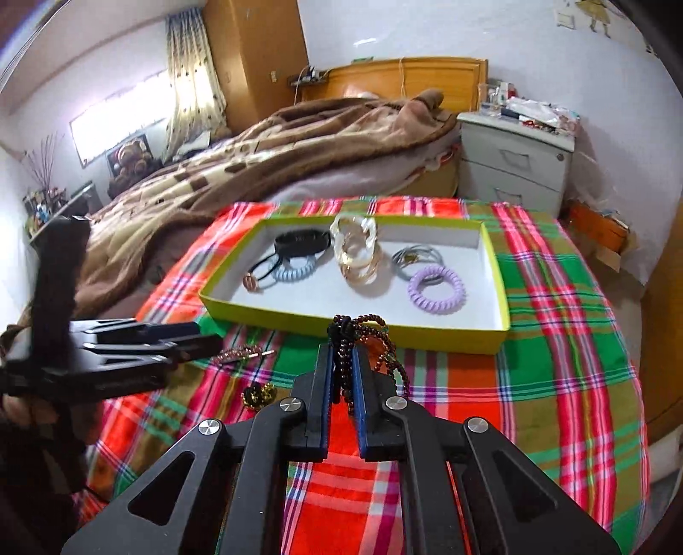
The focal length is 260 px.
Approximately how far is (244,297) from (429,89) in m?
1.02

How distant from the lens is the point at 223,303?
0.737 ft

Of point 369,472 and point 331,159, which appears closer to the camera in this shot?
point 369,472

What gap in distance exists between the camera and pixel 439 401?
16.4 centimetres

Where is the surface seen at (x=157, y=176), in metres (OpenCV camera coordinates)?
(-1.050, -0.640, 1.151)

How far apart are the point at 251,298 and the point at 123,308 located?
37.3 centimetres

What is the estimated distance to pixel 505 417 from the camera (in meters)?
0.14

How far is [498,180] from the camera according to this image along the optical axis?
69.7cm

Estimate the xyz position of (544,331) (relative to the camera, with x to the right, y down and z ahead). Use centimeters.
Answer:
(18.3, 4.0, 18.0)

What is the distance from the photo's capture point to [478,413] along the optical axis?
150 mm

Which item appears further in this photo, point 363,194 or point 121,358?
point 363,194

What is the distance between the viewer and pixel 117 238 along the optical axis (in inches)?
22.50

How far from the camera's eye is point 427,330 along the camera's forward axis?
0.17 m

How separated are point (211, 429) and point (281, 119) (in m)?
1.50

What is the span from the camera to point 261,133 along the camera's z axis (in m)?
1.15

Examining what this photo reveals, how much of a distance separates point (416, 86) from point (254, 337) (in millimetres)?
1410

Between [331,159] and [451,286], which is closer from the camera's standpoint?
[451,286]

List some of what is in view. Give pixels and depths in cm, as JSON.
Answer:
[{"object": "yellow-green tray", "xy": [434, 340], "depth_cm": 18.1}, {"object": "plaid-covered worktop", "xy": [554, 342], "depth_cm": 17.0}, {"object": "pink clip", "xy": [239, 354], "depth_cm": 21.8}]
